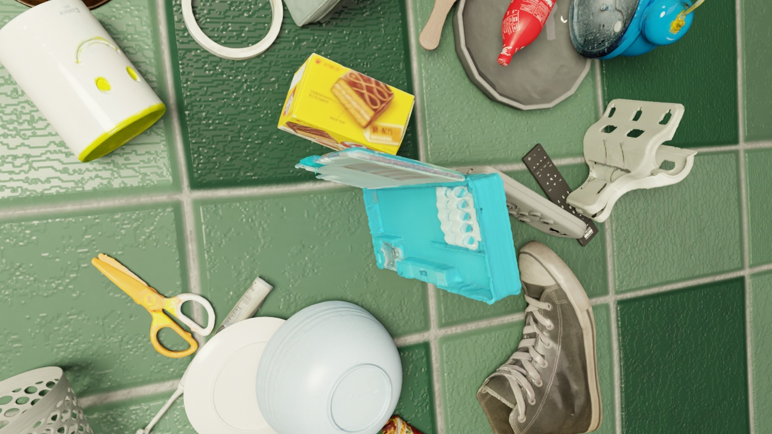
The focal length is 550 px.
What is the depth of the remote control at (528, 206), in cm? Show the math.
Opposite edges: (458, 167), (578, 239)
Actual size parallel to the image plane ~ 15.5 cm
Size in the image = sqrt((578 - 458)**2 + (239 - 167)**2) = 140 px
Distance = focal length * actual size / size in the image = 550 * 15.5 / 140 = 60.9 cm
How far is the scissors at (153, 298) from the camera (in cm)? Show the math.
Opposite edges: (91, 263), (215, 317)
Actual size parallel to the image plane ~ 12.5 cm
Size in the image = sqrt((215 - 91)**2 + (317 - 263)**2) = 135 px
Distance = focal length * actual size / size in the image = 550 * 12.5 / 135 = 50.9 cm
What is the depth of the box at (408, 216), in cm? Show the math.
Opposite edges: (296, 166), (506, 206)
Actual size parallel to the image plane ~ 18.6 cm
Size in the image = sqrt((506 - 296)**2 + (206 - 166)**2) = 214 px
Distance = focal length * actual size / size in the image = 550 * 18.6 / 214 = 47.8 cm
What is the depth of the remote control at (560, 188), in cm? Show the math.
Opposite edges: (530, 150), (590, 239)
Actual size parallel to the image plane ~ 13.1 cm
Size in the image = sqrt((590 - 530)**2 + (239 - 150)**2) = 107 px
Distance = focal length * actual size / size in the image = 550 * 13.1 / 107 = 67.3 cm
